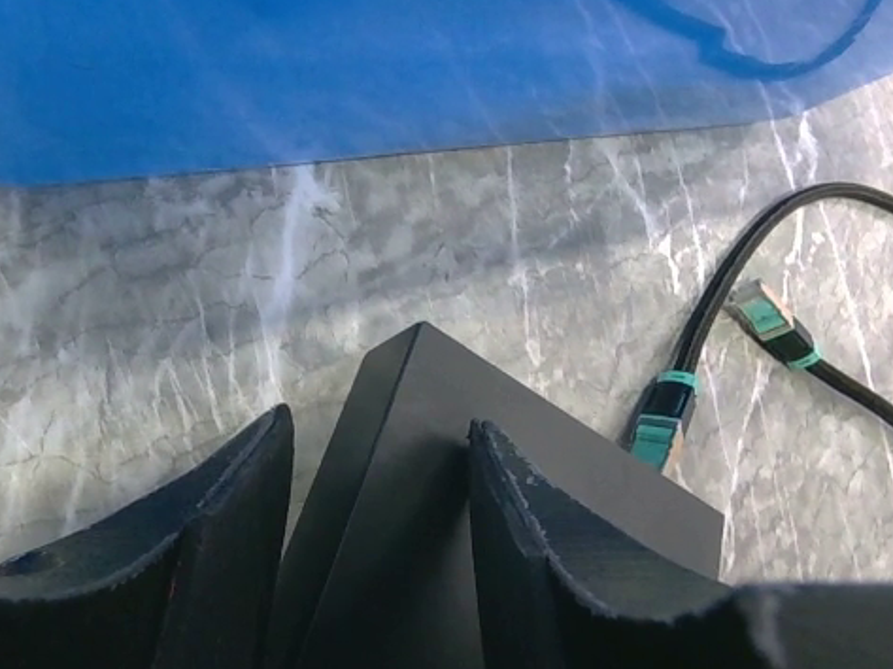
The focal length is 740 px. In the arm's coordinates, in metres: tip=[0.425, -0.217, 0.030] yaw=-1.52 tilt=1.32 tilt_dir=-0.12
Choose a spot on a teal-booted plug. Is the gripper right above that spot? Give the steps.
Teal-booted plug: pixel (665, 412)
Spot straight below the gripper: (379, 434)
Error right in the picture ≈ 0.098 m
Error up in the picture ≈ 0.023 m
Picture right, in the arm's axes = (cos(yaw), sin(yaw)) = (cos(-1.52), sin(-1.52)) = (0.051, -0.999)
Picture up, in the arm's axes = (-sin(yaw), cos(yaw)) = (0.999, 0.051)
Move = error right × picture right + error up × picture up = 0.098 × (0.051, -0.999) + 0.023 × (0.999, 0.051) = (0.028, -0.097) m
New position = tip + move = (0.425, -0.217) + (0.028, -0.097) = (0.453, -0.314) m
Length of the move = √(0.028² + (-0.097)²) = 0.101 m
Lined up (within 0.02 m)? 0.101 ≥ 0.02, so no
